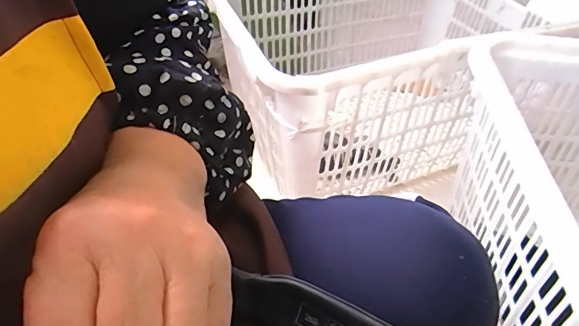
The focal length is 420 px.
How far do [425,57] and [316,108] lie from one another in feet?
0.631

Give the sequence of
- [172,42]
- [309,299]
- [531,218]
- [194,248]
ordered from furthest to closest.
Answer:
1. [531,218]
2. [172,42]
3. [309,299]
4. [194,248]

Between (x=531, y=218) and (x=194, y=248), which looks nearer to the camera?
(x=194, y=248)

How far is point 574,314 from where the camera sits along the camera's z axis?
404 mm

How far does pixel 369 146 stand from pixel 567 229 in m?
0.389

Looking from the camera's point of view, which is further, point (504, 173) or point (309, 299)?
point (504, 173)

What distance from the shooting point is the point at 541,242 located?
0.471 meters

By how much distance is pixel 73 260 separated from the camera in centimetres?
14.4

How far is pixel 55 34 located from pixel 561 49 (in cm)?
74.9

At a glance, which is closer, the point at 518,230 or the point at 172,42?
the point at 172,42

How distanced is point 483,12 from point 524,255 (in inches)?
30.83

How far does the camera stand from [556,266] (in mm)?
436

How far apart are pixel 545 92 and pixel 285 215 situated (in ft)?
1.936

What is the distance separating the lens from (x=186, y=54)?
32.3 cm

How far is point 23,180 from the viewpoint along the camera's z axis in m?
0.160

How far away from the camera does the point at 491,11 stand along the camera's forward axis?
103.9cm

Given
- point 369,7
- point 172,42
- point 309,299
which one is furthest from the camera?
point 369,7

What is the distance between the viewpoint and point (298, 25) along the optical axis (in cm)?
102.4

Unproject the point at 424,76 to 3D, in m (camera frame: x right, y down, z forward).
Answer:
(0.234, -0.150, 0.704)

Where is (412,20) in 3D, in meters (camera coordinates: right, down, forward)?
(0.350, -0.404, 1.146)

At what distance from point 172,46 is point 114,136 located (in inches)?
4.01

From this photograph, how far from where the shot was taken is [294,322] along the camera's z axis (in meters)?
0.259

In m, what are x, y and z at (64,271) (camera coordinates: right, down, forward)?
(-0.074, 0.036, 0.143)
